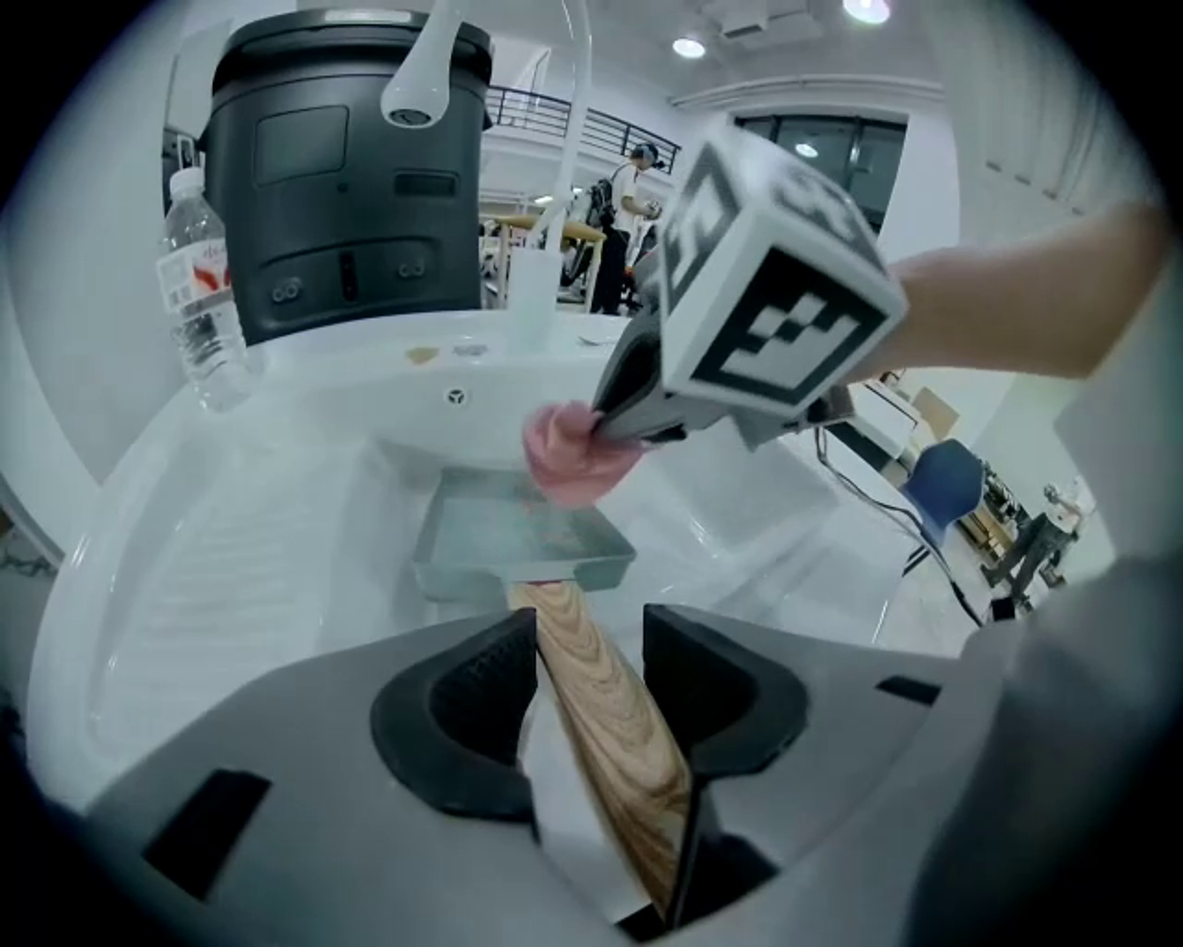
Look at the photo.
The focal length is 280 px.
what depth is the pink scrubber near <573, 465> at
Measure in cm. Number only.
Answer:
19.8
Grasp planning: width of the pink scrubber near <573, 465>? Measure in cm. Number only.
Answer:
7.8
